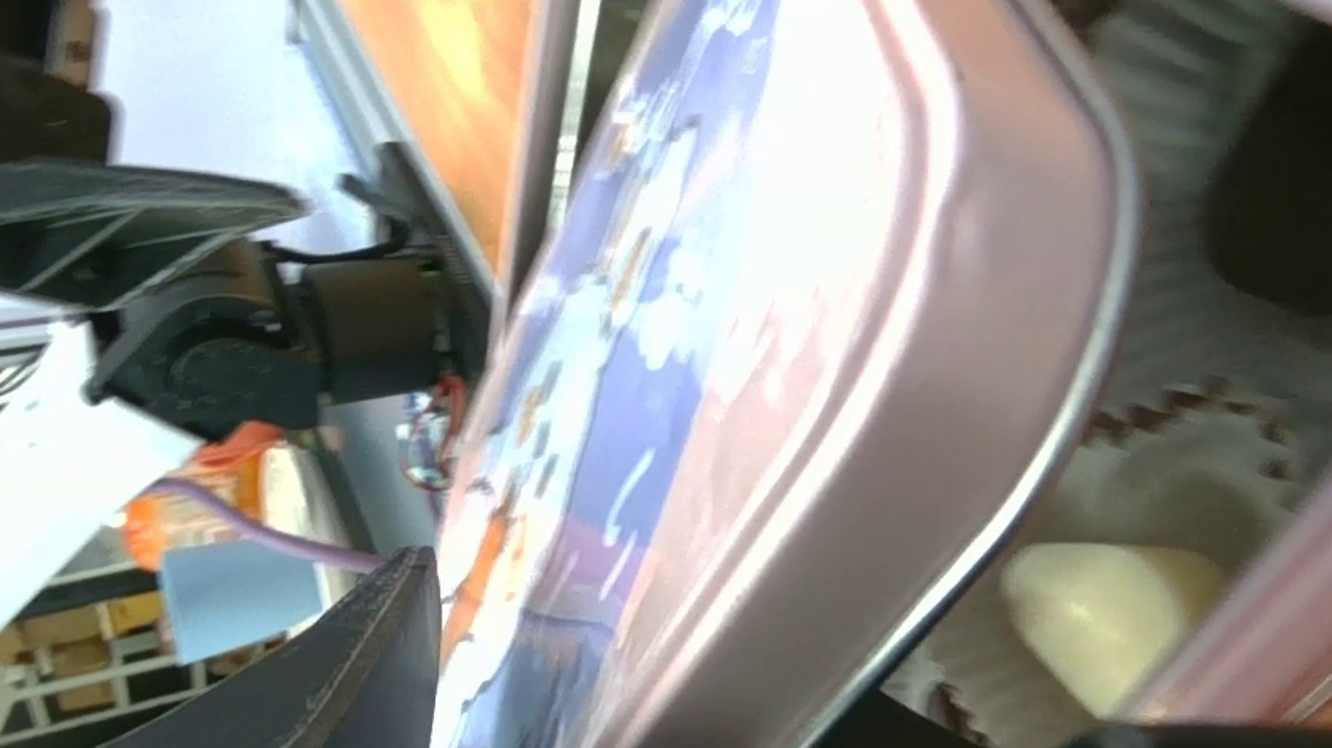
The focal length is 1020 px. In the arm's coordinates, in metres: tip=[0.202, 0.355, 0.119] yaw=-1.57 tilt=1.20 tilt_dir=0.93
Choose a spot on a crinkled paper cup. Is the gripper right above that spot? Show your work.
Crinkled paper cup: at (1189, 442)
Where the gripper would land: (544, 566)
Error right in the image ≈ 0.044 m
Error up in the image ≈ 0.020 m
Image right, in the arm's axes = (cos(yaw), sin(yaw)) = (cos(-1.57), sin(-1.57)) = (0.001, -1.000)
Image up, in the arm's axes = (-sin(yaw), cos(yaw)) = (1.000, 0.001)
Move = error right * image right + error up * image up = 0.044 * (0.001, -1.000) + 0.020 * (1.000, 0.001) = (0.020, -0.044) m
New position = tip + move = (0.202, 0.355) + (0.020, -0.044) = (0.222, 0.311) m
Length of the move = sqrt(0.020^2 + (-0.044)^2) = 0.048 m
Lined up (within 0.02 m)? 0.048 >= 0.02, so no
